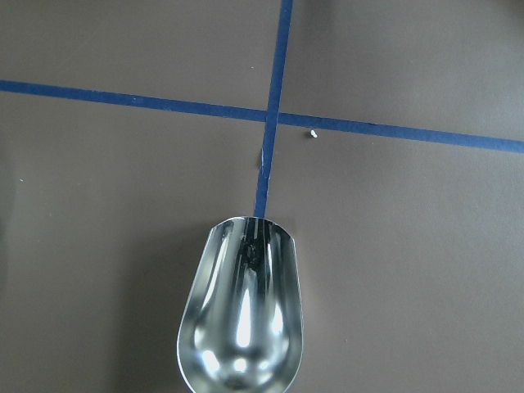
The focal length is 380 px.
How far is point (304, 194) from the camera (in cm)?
33.1
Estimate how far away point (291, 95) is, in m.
0.333
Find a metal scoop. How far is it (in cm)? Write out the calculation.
Pixel: (239, 343)
Opposite edges: (186, 304), (300, 304)
Span in the image = 300 - 186 = 114 px
Real span ≈ 9.3 cm
Depth = focal length * real span / span in the image = 380 * 9.3 / 114 = 31.0 cm
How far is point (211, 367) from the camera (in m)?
0.299
